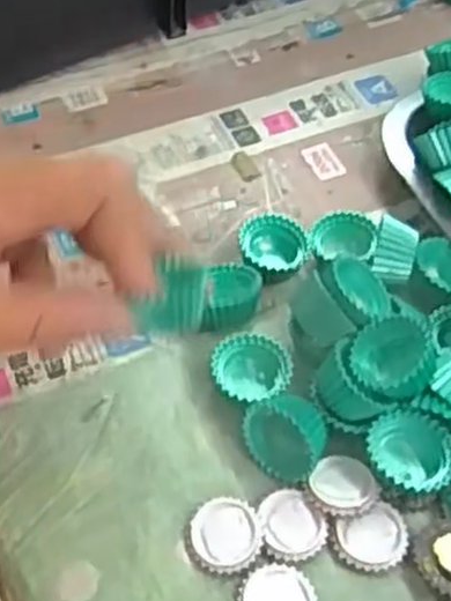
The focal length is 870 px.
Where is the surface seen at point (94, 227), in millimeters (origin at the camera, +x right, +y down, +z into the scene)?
(-42, -24, 276)

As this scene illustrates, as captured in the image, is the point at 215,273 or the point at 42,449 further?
the point at 215,273

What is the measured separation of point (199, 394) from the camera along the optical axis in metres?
0.367

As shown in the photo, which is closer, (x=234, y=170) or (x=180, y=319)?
(x=180, y=319)

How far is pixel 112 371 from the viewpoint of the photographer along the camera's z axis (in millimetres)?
370

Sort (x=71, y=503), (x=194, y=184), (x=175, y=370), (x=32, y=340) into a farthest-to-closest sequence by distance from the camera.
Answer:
(x=194, y=184), (x=175, y=370), (x=71, y=503), (x=32, y=340)

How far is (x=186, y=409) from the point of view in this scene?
364mm

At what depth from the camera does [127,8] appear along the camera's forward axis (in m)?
0.468

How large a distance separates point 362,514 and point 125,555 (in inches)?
3.50

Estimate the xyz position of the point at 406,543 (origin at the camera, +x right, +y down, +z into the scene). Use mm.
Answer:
(66, 89, 331)

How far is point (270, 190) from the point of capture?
44.0cm

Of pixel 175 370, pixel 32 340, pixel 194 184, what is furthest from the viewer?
pixel 194 184

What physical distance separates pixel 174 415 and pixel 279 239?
0.328 ft

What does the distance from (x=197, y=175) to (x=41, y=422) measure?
0.519 ft

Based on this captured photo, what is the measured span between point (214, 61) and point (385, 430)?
247 mm

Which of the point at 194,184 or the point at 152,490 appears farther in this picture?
the point at 194,184

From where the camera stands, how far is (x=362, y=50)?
20.06 inches

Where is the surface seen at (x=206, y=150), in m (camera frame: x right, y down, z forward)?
(-0.010, -0.079, 0.454)

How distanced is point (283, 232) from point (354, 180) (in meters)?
0.063

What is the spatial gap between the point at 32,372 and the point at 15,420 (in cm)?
2.5

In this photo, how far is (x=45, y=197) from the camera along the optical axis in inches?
10.59

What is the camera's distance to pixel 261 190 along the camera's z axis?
0.440 meters

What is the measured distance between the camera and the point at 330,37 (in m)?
0.515
